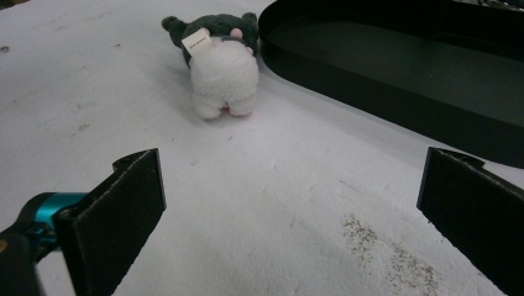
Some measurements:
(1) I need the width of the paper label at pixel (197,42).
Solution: 0.7 inches.
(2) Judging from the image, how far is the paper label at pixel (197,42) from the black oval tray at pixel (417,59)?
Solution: 7.9 inches.
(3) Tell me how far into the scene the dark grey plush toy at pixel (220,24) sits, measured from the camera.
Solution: 8.4 inches.
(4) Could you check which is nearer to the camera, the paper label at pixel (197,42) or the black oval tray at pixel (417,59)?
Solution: The paper label.
